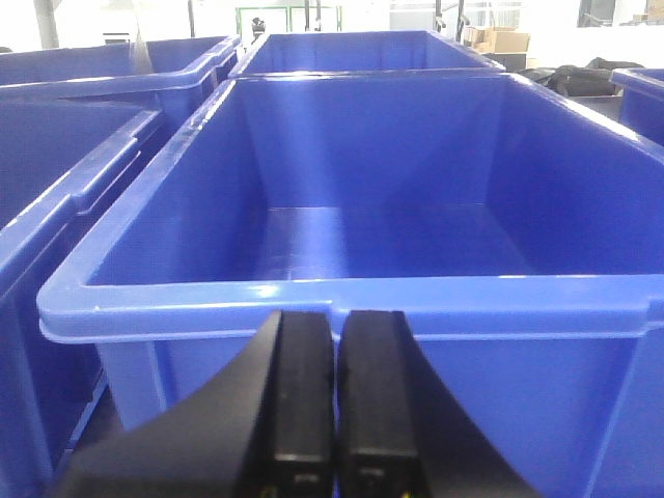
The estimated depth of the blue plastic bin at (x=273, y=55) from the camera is 104 cm.
